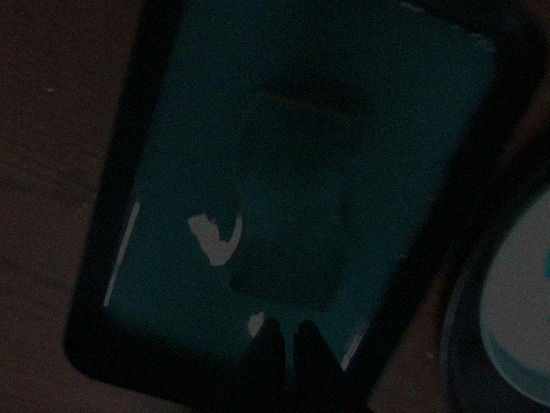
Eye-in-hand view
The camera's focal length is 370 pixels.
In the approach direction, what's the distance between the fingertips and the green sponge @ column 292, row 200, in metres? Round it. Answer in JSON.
{"result_m": 0.12}
